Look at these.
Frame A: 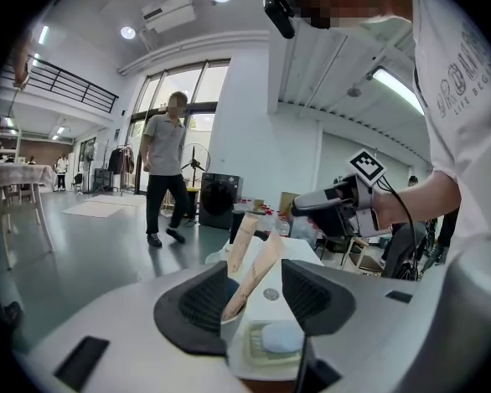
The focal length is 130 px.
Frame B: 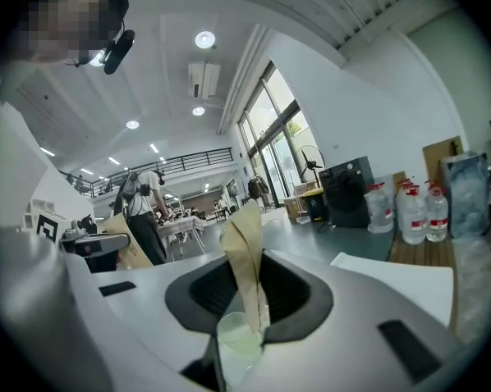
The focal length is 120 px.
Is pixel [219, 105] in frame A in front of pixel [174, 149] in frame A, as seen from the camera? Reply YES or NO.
NO
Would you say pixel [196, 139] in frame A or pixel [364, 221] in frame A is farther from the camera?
pixel [196, 139] in frame A
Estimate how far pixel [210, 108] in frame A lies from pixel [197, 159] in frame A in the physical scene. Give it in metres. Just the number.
1.36
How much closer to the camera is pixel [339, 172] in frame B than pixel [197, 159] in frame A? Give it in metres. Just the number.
1.56
